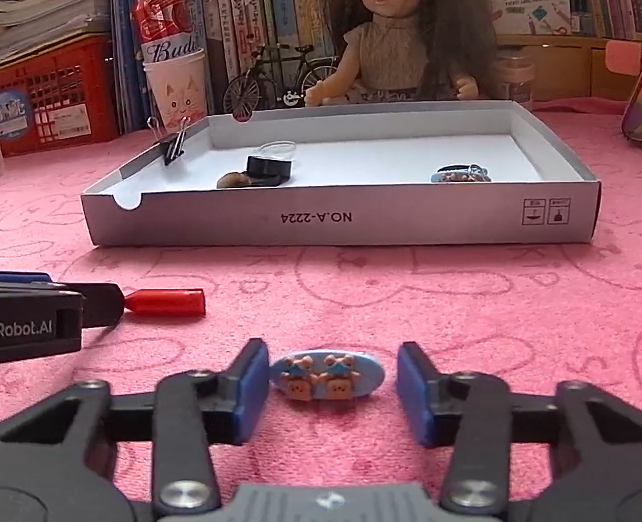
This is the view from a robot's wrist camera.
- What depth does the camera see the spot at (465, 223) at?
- 25.1 centimeters
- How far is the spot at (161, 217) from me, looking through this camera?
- 27.7 centimeters
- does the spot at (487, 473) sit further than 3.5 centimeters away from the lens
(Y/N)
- Y
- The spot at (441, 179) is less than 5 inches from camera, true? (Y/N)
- N
